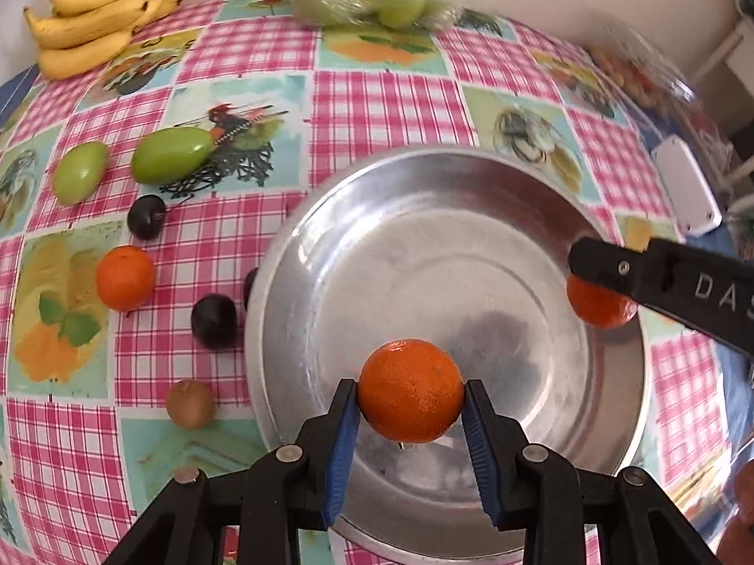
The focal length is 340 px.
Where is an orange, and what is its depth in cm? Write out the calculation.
Location: (410, 393)
Endpoints: (357, 391), (463, 391)
Apparent size = 463 − 357 = 106 px
Actual size ≈ 3.5 cm
Distance = focal length × actual size / apparent size = 340 × 3.5 / 106 = 11.2 cm
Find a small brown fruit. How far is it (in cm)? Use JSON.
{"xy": [189, 401], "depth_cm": 12.9}
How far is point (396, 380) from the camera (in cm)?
10.6
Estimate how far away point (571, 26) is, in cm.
34.3
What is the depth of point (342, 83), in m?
0.229
